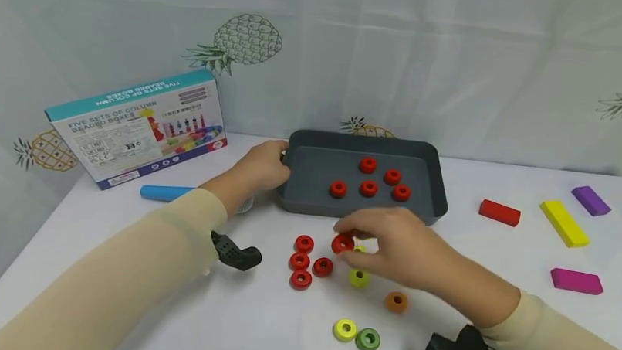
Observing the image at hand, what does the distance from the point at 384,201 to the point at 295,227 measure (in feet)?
0.52

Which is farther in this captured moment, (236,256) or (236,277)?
(236,277)

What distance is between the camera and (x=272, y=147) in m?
0.52

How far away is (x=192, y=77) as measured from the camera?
0.54m

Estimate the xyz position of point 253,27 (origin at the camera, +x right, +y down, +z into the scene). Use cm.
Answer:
(-7.7, -22.0, 47.9)

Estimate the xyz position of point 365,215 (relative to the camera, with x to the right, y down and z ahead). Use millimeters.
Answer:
(60, 50, 384)

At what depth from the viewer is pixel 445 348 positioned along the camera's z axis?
1.162 ft

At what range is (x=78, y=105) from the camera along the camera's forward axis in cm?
48.2

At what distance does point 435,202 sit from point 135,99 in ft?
1.61

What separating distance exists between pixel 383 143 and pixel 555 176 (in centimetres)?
32.2

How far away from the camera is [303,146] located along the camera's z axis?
2.139ft

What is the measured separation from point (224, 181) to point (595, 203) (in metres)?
0.62

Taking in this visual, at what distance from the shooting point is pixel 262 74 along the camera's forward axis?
1.822 ft

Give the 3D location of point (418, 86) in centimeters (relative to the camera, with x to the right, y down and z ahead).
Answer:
(16.2, -14.8, 52.5)

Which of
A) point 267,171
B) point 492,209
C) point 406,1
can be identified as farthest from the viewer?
point 492,209

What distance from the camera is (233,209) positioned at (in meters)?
0.43

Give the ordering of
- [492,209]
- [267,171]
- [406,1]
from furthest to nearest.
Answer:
[492,209]
[267,171]
[406,1]

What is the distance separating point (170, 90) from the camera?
522 millimetres

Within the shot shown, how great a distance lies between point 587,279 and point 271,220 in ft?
1.56

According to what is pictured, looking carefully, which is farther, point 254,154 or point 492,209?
point 492,209

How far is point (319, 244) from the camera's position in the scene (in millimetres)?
517

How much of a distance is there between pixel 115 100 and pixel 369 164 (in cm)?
40.4

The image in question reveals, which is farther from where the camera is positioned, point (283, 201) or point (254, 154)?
point (283, 201)
